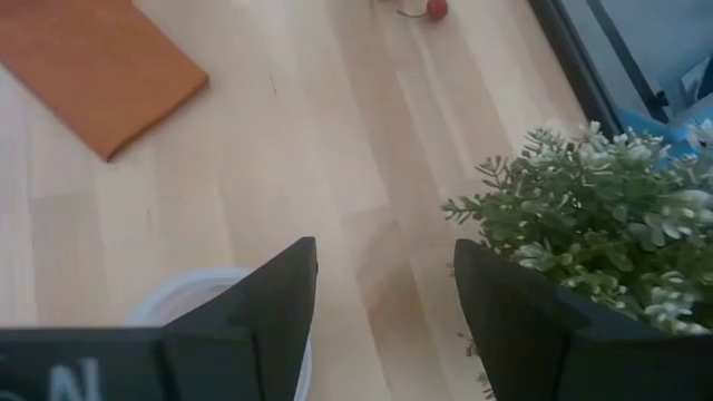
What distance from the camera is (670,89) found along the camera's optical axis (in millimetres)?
1564

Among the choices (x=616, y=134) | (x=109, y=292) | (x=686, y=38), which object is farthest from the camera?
(x=686, y=38)

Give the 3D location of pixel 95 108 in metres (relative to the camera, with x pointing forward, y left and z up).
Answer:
(0.304, 0.221, 0.077)

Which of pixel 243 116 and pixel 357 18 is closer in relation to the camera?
pixel 243 116

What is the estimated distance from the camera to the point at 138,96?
0.313 m

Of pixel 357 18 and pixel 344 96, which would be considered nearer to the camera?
pixel 344 96

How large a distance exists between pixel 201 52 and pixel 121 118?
9.5 centimetres

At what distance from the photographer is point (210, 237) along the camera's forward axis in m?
0.294

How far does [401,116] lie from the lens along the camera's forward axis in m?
0.354

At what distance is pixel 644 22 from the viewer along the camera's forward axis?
165.1cm

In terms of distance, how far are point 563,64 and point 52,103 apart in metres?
0.500

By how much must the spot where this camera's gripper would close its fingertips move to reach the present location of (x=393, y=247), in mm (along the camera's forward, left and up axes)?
(205, -22, -23)

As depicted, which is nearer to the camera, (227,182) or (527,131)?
(227,182)

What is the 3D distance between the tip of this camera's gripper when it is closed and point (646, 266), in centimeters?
10.1

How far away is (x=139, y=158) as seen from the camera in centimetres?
30.4

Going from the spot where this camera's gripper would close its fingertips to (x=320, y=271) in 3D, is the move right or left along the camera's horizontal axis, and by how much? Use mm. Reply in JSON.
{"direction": "left", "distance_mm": 41}

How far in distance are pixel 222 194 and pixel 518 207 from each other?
0.760 ft

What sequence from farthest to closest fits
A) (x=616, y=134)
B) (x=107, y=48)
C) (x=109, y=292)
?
(x=616, y=134) > (x=107, y=48) > (x=109, y=292)

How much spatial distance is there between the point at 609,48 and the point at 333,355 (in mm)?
1884

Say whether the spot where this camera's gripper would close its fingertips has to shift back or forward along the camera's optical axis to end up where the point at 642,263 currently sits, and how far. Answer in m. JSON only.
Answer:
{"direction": "forward", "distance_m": 0.026}

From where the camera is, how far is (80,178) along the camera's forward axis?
11.51 inches

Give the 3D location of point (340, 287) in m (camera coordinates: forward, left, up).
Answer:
(0.298, 0.013, -0.073)

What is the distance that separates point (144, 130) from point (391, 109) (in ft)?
0.734

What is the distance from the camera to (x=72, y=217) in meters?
0.283

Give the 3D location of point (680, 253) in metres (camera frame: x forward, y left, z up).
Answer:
(0.128, -0.115, -0.019)

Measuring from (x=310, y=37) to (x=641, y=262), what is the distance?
33.4cm

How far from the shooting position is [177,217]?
295 mm
